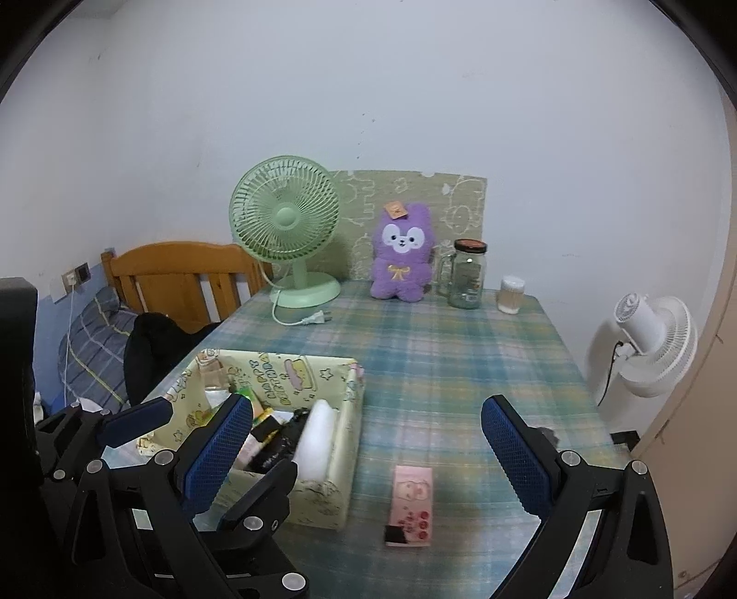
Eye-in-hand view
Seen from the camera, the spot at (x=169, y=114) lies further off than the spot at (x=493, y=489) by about 13 inches.
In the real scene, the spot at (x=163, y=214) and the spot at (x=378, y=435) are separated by 38 inches, point to point.
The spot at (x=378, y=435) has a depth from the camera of 13 inches.
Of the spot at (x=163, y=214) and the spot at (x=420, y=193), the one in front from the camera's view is the spot at (x=420, y=193).
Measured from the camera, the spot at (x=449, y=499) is 9 inches away.
